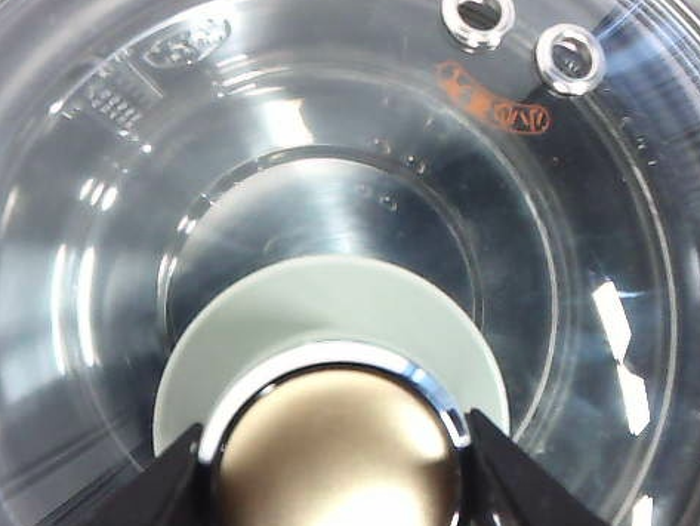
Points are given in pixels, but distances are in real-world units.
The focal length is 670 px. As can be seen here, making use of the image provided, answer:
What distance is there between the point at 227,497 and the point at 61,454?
139mm

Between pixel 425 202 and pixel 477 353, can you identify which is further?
pixel 425 202

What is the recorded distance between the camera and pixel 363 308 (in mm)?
130

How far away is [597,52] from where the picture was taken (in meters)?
0.184

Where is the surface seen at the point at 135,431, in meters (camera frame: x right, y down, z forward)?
(-0.081, 0.064, 0.253)

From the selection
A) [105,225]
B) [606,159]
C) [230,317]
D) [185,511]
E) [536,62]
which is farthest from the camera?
[105,225]

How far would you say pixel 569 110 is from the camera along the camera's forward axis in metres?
0.201

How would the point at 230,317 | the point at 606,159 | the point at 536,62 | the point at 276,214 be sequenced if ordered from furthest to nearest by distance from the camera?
the point at 276,214 > the point at 606,159 > the point at 536,62 > the point at 230,317

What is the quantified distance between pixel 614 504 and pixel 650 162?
0.104 meters

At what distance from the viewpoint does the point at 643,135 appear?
7.71 inches

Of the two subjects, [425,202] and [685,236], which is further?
[425,202]

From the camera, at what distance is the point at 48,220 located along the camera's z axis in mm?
222

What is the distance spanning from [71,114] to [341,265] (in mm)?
120

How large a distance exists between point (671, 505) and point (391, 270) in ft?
0.398

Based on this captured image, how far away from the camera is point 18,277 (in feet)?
0.711

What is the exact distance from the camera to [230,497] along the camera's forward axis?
0.347ft

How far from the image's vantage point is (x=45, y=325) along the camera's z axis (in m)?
0.232

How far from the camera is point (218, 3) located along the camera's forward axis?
0.630 feet

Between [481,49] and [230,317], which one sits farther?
[481,49]

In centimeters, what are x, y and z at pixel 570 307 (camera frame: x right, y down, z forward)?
(8.6, 1.7, 26.3)

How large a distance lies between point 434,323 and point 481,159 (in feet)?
0.480

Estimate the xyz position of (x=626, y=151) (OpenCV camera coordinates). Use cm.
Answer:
(8.3, -3.3, 20.3)

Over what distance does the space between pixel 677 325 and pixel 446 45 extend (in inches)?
4.35
